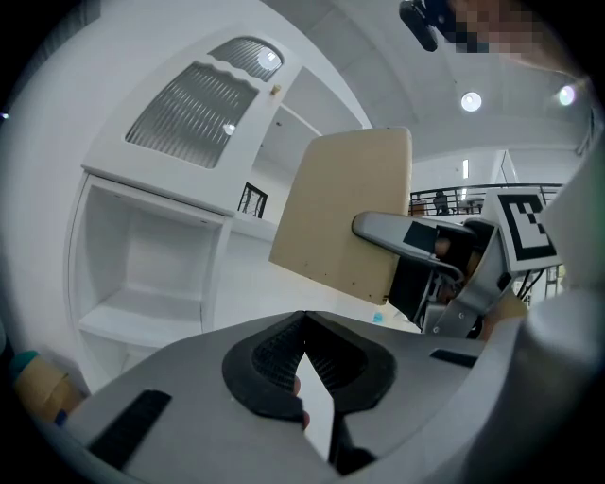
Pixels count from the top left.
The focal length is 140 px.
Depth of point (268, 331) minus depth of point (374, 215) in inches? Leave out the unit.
-1.9

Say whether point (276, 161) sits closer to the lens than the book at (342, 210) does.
Nope

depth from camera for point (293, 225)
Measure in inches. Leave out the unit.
7.5

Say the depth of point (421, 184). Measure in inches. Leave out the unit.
134.0

